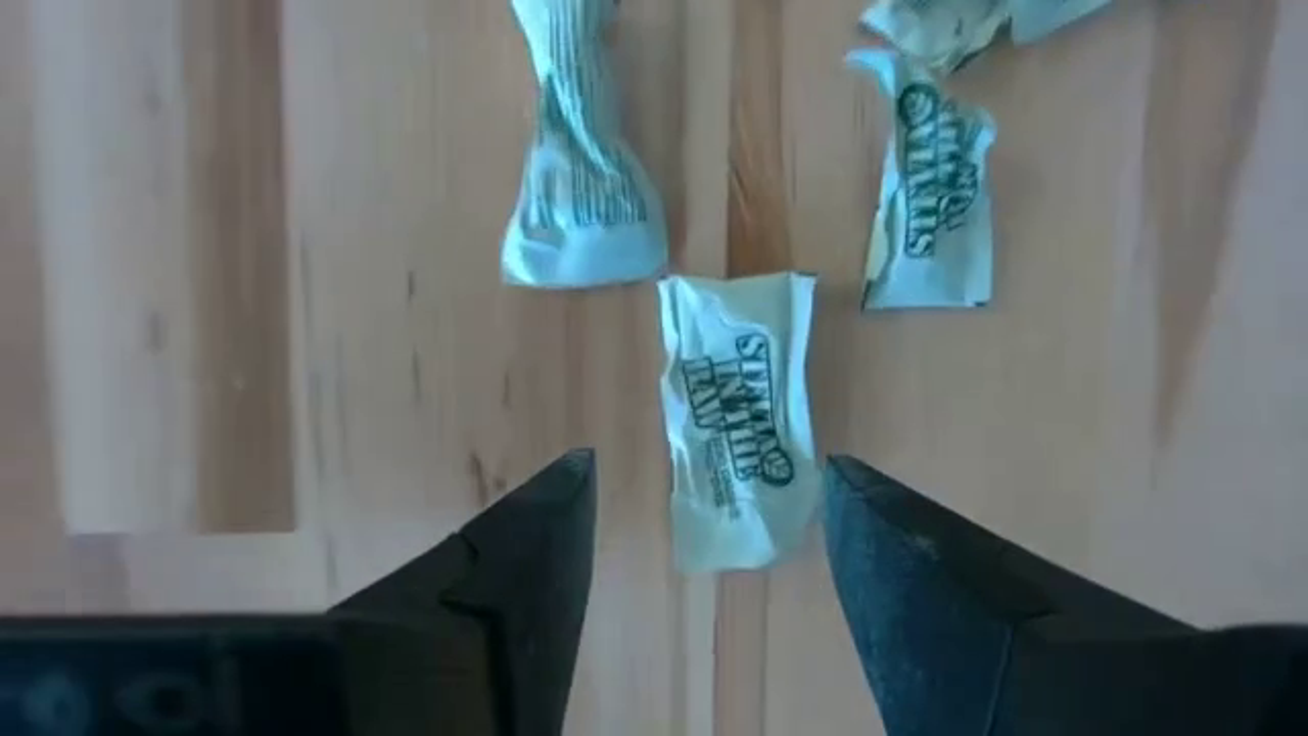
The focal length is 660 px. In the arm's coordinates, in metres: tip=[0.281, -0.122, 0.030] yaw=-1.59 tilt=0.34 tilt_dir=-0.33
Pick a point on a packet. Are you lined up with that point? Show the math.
Packet: pixel (746, 479)
Where the gripper would land: (694, 463)
Gap right in the image ≈ 0.010 m
Gap up in the image ≈ -0.003 m
Image right, in the arm's axes = (cos(yaw), sin(yaw)) = (cos(-1.59), sin(-1.59)) = (-0.019, -1.000)
Image up, in the arm's axes = (-sin(yaw), cos(yaw)) = (1.000, -0.019)
Move = gap right * image right + gap up * image up = 0.010 * (-0.019, -1.000) + (-0.003) * (1.000, -0.019) = (-0.003, -0.010) m
Goal = tip + move = (0.281, -0.122) + (-0.003, -0.010) = (0.278, -0.132) m
Distance to move = sqrt((-0.003)^2 + (-0.010)^2) = 0.010 m
Lined up (within 0.02 m)? 0.010 < 0.02, so yes
